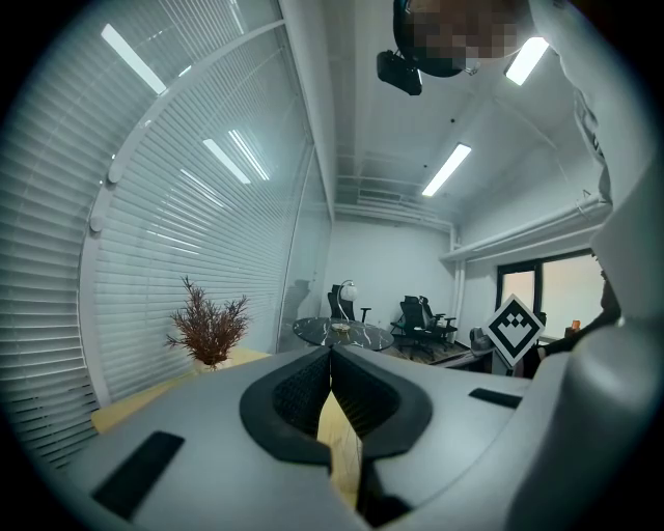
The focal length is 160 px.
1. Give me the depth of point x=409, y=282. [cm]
334.9 cm
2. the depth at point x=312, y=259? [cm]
204.0 cm
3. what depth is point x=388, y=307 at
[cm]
329.2 cm
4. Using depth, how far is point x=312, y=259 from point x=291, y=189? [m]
1.083 m
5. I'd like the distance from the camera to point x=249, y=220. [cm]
67.4 cm
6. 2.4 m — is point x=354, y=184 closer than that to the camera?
no
